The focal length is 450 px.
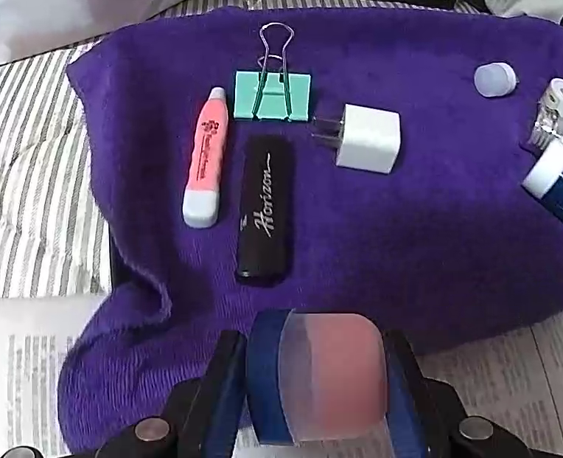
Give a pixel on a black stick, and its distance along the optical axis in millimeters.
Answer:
[267, 210], 203 millimeters

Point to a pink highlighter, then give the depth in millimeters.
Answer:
(204,159), 215 millimeters

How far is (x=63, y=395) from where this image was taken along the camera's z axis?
0.14 m

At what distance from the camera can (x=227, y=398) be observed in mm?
94

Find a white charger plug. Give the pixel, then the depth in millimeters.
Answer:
(367, 140), 215 millimeters

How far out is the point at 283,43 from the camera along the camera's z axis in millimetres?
266

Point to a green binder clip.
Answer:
(274, 91)

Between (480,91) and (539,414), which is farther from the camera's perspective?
(480,91)

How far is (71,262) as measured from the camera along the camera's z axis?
200 millimetres

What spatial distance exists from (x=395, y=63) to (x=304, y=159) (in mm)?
110

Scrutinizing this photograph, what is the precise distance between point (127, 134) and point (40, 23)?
5.24 inches

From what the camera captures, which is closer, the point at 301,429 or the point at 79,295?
the point at 301,429

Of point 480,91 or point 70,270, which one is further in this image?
point 480,91

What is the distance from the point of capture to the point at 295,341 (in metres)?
0.11

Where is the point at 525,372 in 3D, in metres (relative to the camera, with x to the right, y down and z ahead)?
(0.115, 0.069, 0.184)

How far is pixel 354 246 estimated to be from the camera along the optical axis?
0.21 m

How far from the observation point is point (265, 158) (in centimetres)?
22.0

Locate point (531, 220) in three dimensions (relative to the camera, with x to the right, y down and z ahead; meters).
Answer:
(0.140, -0.005, 0.226)

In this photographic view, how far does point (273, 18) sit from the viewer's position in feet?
0.84

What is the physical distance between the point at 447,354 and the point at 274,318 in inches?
4.37

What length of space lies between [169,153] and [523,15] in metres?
0.32

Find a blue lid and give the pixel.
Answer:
[265, 377]

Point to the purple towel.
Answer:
(414, 188)
